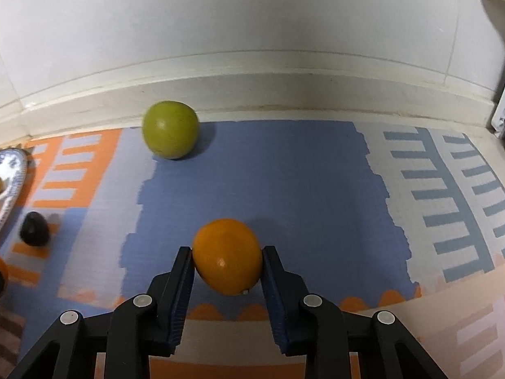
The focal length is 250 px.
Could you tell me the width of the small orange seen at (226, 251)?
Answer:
~0.031 meters.
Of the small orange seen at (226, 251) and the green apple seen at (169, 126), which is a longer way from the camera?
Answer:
The green apple.
